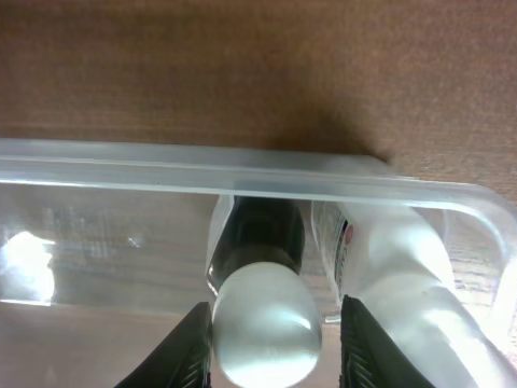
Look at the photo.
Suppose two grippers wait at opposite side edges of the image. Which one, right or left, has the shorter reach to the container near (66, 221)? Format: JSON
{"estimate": "left"}

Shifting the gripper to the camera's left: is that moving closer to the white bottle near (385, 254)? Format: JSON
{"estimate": "no"}

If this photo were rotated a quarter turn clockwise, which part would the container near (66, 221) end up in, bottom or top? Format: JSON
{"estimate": "top"}

